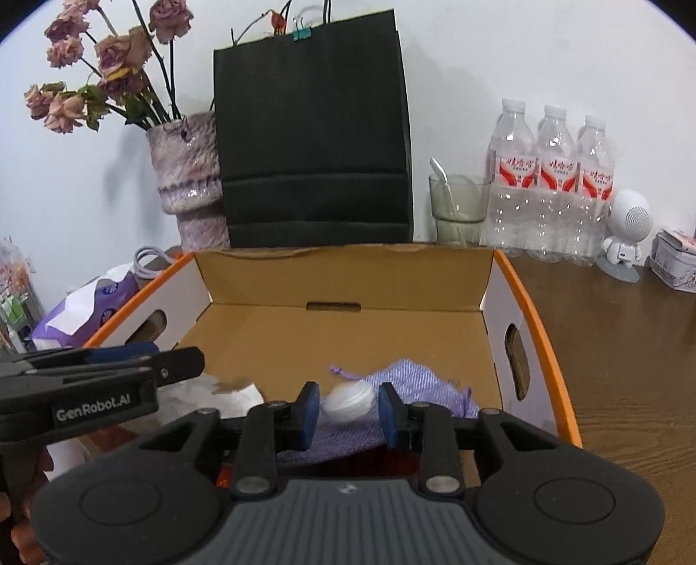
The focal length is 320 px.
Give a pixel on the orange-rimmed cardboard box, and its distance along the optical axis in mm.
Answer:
(348, 270), 316 mm

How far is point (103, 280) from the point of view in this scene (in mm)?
271

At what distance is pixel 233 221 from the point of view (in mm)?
428

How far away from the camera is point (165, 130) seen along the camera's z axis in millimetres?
355

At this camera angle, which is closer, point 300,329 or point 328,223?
point 300,329

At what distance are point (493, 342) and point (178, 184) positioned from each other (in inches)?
18.16

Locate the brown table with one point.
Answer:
(631, 348)

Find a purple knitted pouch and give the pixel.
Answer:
(413,383)

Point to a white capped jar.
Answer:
[350, 400]

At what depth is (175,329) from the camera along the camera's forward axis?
0.309 metres

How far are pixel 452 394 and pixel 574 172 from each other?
35.9 centimetres

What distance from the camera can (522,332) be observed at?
202 millimetres

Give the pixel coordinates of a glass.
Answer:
(457, 209)

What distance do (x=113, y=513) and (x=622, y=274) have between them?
56.8 cm

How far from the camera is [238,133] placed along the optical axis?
361mm

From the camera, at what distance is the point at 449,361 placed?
264mm

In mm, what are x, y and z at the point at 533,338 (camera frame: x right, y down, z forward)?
(118, 16, 183)

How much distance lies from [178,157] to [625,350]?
61.6 centimetres

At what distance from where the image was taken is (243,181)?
0.396 meters

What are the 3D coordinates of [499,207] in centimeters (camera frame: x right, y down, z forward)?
(20.5, -14.6, 39.3)

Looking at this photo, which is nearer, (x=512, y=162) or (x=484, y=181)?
(x=512, y=162)

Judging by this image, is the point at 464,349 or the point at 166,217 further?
the point at 166,217
